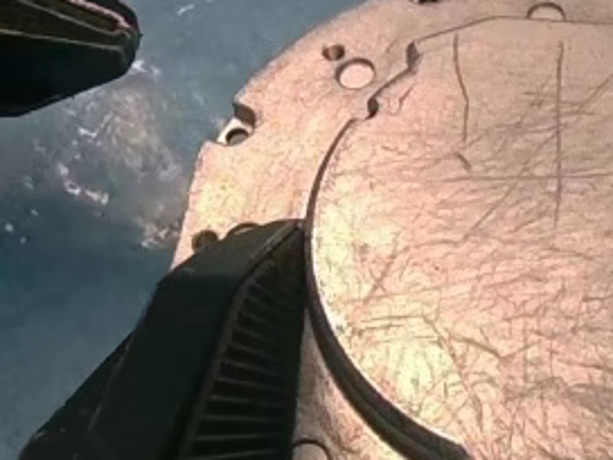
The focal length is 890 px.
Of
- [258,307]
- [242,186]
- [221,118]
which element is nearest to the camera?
[258,307]

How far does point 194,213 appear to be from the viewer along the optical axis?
0.368 ft

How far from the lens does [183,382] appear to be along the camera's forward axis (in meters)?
0.073

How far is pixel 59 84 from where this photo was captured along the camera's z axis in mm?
129

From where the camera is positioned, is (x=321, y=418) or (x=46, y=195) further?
(x=46, y=195)

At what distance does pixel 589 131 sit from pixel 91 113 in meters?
0.102

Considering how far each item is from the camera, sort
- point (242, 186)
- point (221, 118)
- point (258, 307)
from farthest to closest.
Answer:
point (221, 118), point (242, 186), point (258, 307)

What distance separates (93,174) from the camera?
0.545ft

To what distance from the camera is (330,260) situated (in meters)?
0.100

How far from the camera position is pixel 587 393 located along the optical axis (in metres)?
0.088

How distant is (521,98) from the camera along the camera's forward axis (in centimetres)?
10.5

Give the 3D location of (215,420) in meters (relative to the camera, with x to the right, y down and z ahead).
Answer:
(-0.007, 0.015, 0.075)

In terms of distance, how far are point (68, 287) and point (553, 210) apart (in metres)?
0.089

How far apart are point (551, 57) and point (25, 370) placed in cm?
9.5

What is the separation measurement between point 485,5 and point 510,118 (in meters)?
0.022

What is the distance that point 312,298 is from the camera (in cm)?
10.0

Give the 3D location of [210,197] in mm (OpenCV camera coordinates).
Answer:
(-11, -4, 113)

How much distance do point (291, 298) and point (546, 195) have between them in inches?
1.21

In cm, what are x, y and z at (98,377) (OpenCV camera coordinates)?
(-1.6, 1.2, 7.6)

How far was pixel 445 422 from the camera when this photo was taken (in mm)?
89

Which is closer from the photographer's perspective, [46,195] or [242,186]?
[242,186]
